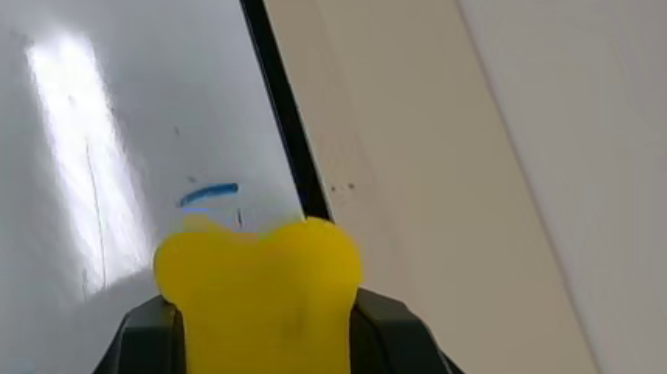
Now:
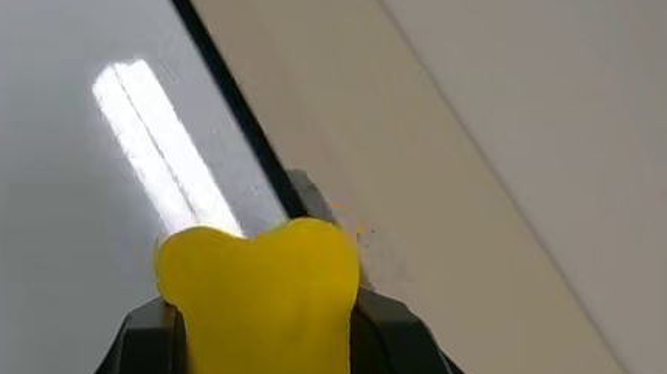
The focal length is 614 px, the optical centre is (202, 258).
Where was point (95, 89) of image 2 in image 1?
out of view
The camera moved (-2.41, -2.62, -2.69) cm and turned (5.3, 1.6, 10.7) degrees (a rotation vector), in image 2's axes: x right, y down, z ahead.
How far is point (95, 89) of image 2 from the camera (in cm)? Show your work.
In image 1: out of view, so can't triangulate
Depth ≈ 15.0 cm
